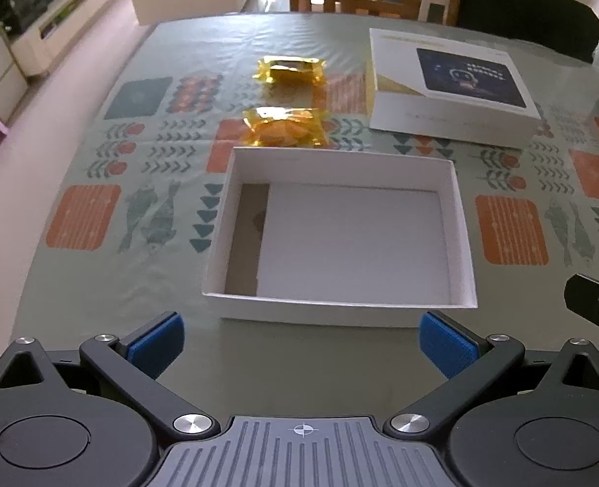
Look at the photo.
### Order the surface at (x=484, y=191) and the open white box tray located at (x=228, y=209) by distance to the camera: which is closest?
the open white box tray located at (x=228, y=209)

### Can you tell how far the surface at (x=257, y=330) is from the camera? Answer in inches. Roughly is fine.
15 inches

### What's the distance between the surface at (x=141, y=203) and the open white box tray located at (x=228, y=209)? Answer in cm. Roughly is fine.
15 centimeters

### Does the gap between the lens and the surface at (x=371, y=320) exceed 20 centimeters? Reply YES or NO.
YES

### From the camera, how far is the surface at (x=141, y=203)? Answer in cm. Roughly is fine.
44 centimeters

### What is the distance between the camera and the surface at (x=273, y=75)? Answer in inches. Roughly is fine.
21 inches

